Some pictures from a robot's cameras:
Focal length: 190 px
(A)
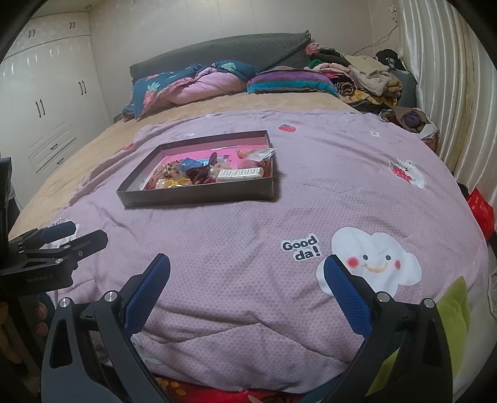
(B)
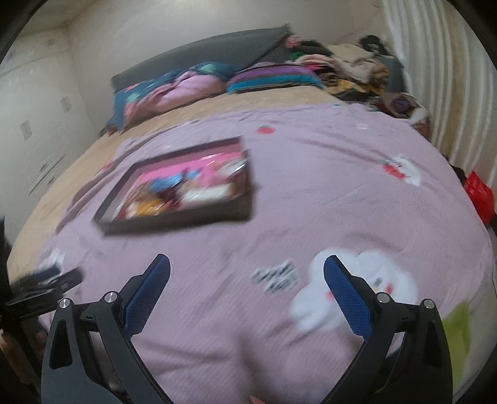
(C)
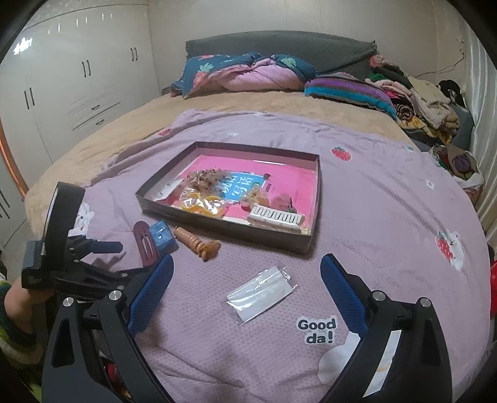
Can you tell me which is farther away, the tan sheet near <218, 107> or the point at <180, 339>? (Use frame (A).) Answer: the tan sheet near <218, 107>
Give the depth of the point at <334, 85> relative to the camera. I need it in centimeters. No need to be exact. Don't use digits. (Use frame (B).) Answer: one hundred twenty-eight centimetres
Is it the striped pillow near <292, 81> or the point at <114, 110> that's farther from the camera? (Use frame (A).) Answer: the point at <114, 110>
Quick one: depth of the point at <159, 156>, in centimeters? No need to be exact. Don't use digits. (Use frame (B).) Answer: forty-five centimetres
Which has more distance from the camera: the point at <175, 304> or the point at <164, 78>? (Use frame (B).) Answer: the point at <164, 78>
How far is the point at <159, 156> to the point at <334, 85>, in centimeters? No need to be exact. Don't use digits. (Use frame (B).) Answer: one hundred fifty-six centimetres
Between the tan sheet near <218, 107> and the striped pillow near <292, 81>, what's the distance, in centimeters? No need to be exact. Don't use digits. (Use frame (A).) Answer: fifty-six centimetres
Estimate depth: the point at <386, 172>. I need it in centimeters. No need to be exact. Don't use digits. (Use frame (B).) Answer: twenty-eight centimetres
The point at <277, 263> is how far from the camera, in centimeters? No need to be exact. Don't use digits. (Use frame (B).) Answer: twenty-one centimetres
